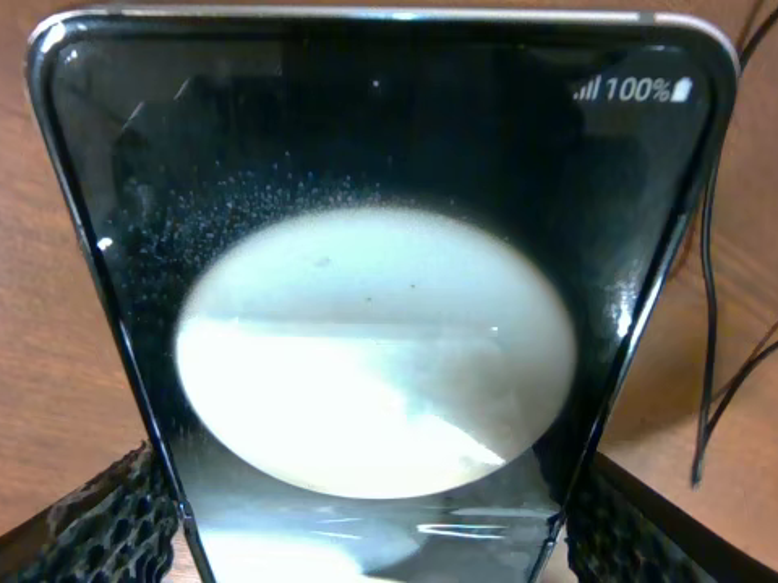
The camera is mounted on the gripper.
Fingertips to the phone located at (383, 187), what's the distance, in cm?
5.8

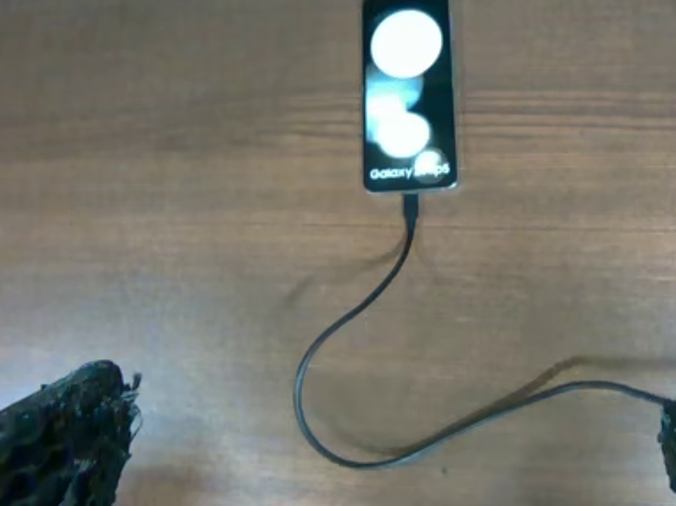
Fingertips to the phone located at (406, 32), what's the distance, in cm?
39.3

